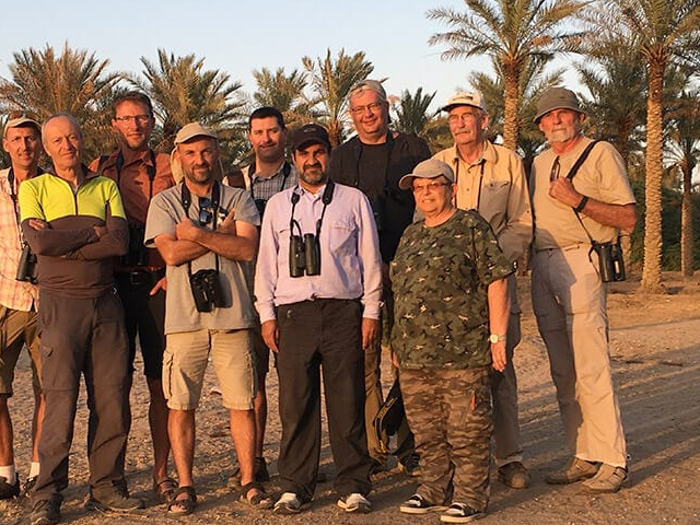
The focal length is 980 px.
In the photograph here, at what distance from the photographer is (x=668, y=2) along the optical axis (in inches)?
1119

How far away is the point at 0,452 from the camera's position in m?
5.85

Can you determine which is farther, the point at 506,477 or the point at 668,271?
the point at 668,271

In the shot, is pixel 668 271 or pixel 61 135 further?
pixel 668 271

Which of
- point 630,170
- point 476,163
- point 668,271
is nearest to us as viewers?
point 476,163

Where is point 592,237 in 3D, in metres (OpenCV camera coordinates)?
(1.51, -0.15, 6.16)

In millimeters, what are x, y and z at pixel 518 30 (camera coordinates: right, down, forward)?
(4925, -6780, 28903)

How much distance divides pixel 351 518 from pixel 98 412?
5.22 ft

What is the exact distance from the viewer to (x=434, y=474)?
5522 mm

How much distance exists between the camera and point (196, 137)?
5.61m

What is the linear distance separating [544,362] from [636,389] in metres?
2.00

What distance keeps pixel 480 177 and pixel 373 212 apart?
710 millimetres

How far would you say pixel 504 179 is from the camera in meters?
6.17

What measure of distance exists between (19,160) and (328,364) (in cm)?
225

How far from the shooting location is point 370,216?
18.5 ft

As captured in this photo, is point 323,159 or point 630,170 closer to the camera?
point 323,159

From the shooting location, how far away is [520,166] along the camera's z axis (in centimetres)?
622

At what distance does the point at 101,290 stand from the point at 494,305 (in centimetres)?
222

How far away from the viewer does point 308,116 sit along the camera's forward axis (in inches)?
1353

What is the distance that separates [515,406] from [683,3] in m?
25.3

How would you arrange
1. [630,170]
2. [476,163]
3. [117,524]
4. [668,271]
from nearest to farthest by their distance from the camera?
[117,524] < [476,163] < [630,170] < [668,271]

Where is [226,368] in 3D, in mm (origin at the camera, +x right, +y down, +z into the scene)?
(-711, 609, 5595)

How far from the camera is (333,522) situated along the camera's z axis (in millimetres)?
5260
